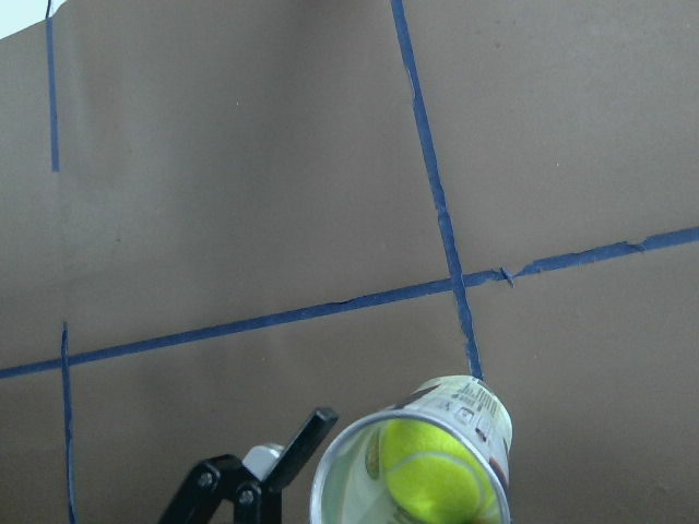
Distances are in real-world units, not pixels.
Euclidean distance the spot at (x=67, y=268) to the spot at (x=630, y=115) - 546 millimeters
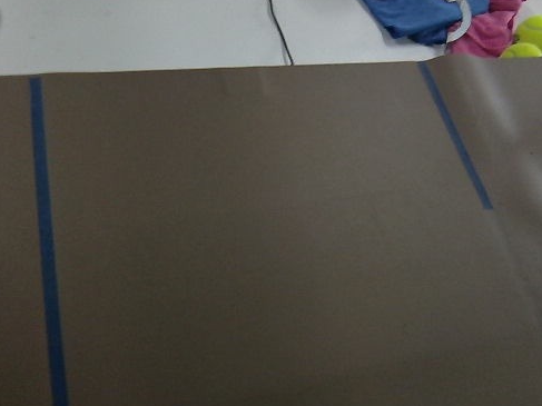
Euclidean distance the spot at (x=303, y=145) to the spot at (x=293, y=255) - 115 millimeters
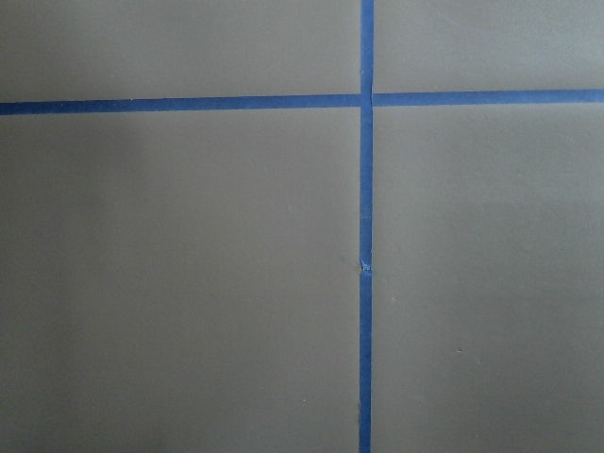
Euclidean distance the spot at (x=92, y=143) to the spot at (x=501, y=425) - 413 millimeters
